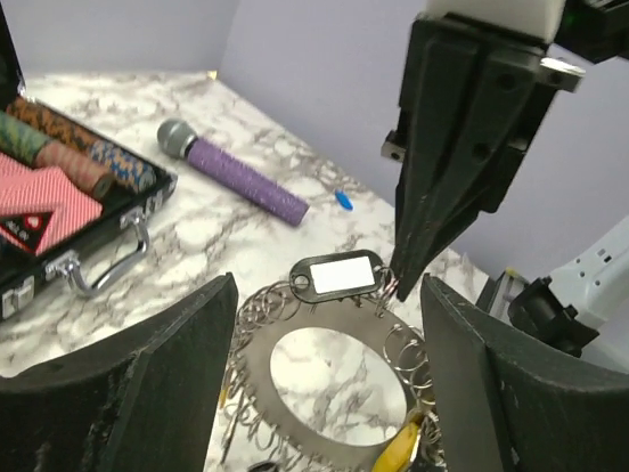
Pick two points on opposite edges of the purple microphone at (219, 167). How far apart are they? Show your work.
Real size: about 23.5 cm
Endpoints: (159, 127), (300, 220)
Apparent size = sqrt((300 - 159)^2 + (220 - 127)^2) = 169 px
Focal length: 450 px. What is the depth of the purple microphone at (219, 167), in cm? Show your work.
Depth = focal length * real size / apparent size = 450 * 23.5 / 169 = 62.6 cm
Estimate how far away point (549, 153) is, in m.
0.741
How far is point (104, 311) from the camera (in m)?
0.400
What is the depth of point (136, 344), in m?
0.088
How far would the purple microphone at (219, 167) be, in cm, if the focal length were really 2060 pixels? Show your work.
Depth = focal length * real size / apparent size = 2060 * 23.5 / 169 = 286.4 cm
